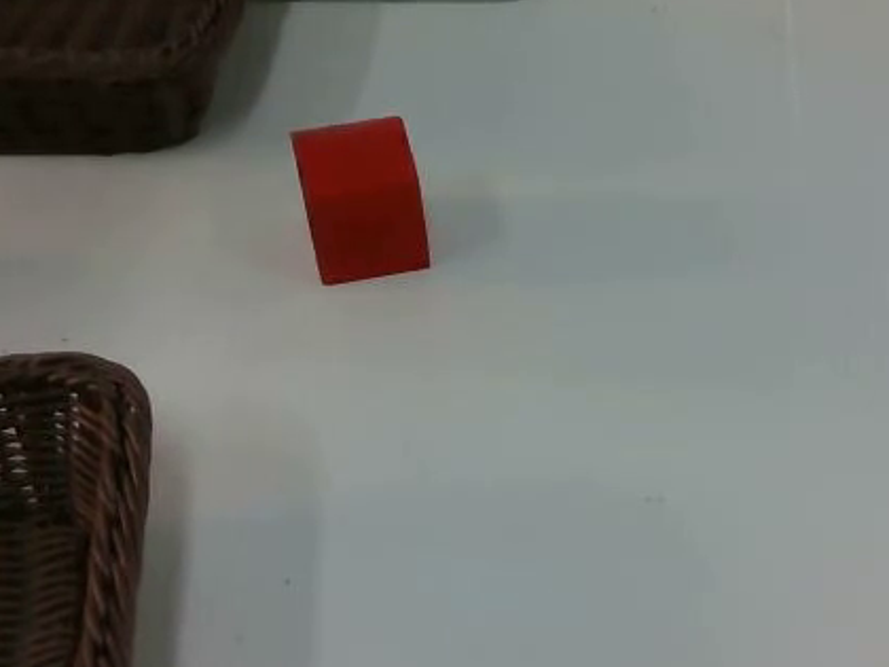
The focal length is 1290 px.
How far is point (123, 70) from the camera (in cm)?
57.4
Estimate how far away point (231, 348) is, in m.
0.55
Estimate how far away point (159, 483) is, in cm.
49.9
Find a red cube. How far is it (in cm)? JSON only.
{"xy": [356, 168], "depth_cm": 53.5}
